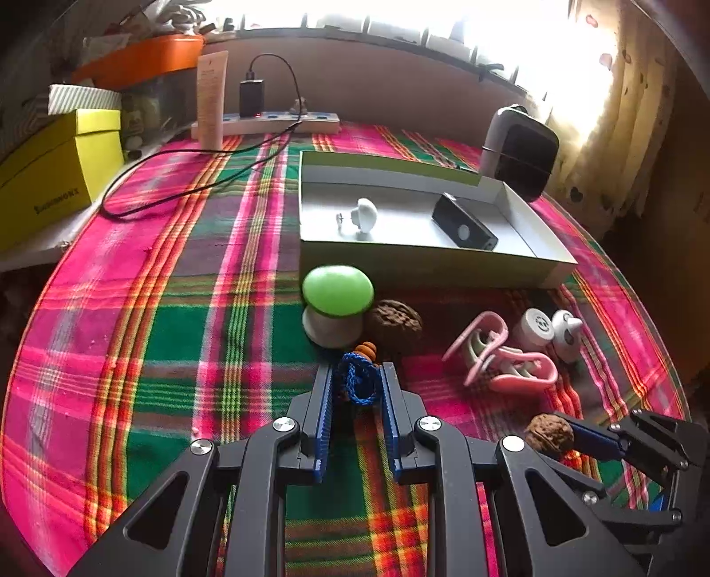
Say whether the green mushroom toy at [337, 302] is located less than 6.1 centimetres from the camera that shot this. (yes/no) no
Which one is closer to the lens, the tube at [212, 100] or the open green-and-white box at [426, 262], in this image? The open green-and-white box.
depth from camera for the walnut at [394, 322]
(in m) Depth: 0.130 metres.
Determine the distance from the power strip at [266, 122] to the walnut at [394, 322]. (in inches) Looks like 15.9 inches.
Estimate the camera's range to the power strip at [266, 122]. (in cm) Roughly 35.4 centimetres from the viewpoint.
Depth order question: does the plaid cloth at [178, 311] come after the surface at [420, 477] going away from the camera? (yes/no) yes
